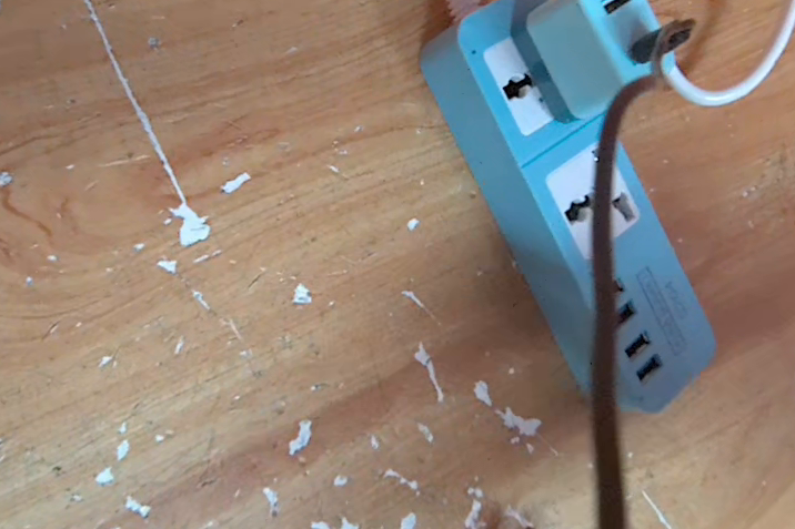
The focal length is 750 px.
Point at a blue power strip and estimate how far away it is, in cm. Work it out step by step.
Pixel: (526, 145)
Opposite edges: (474, 14), (668, 401)
Size in pixels = √((668 - 474)² + (401 - 14)²) = 433 px
Physical size ≈ 15.6 cm
Distance = focal length × physical size / size in pixels = 750 × 15.6 / 433 = 27.0 cm
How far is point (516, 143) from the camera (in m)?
0.276
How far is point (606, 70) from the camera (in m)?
0.248
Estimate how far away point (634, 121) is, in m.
0.343
